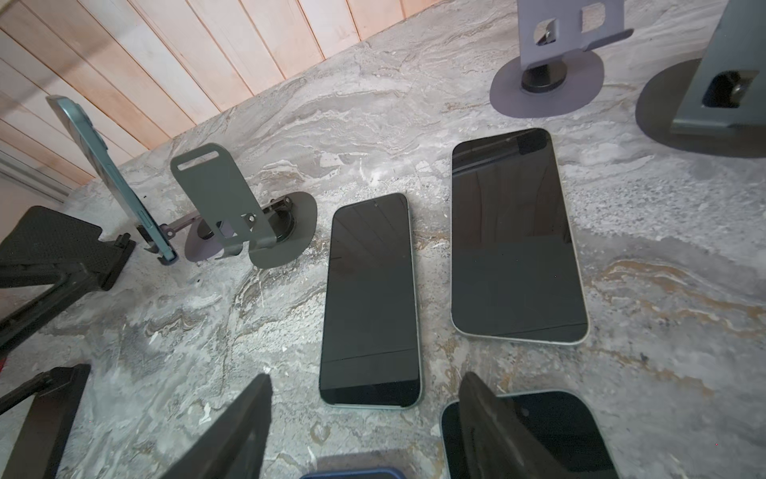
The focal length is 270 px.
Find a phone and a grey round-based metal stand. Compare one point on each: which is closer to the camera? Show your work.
Phone: pixel (371, 338), depth: about 18.1 cm
Grey round-based metal stand: pixel (272, 256), depth: about 26.4 cm
Compare the depths: 18.1 < 26.4
Closer to the camera: phone
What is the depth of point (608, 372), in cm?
13.4
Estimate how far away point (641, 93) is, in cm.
19.5
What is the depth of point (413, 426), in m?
0.16
